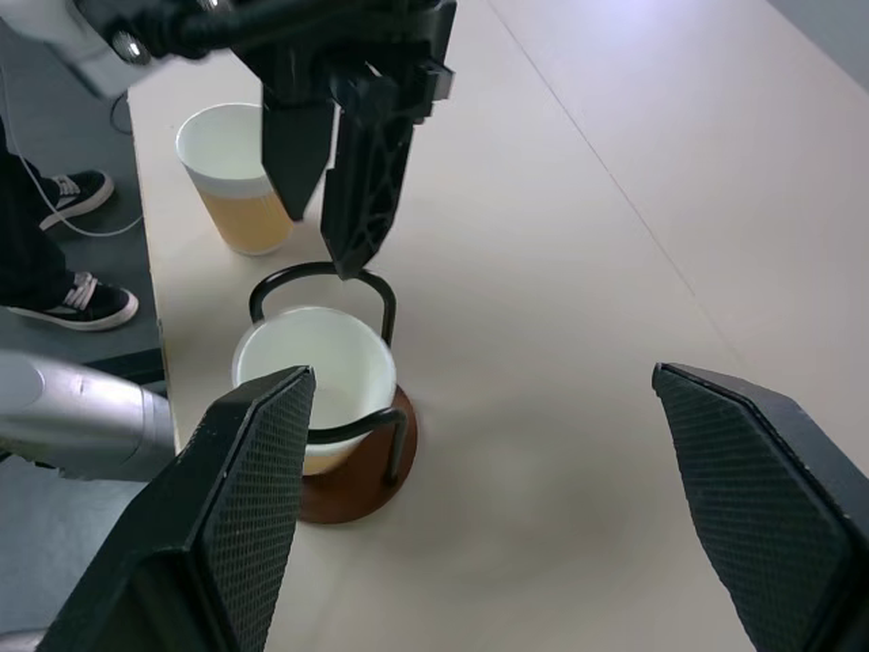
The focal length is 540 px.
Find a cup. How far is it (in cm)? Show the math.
Position in the image: (219, 143)
Edge pixels: (212, 106), (251, 254)
Span in pixels = √((251 - 212)² + (254 - 106)²) = 153 px
Physical span ≈ 10.5 cm
Distance = focal length · physical span / span in pixels = 540 · 10.5 / 153 = 37.1 cm
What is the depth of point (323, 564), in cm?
30.3
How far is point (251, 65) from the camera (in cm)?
14.4
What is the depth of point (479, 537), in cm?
32.1
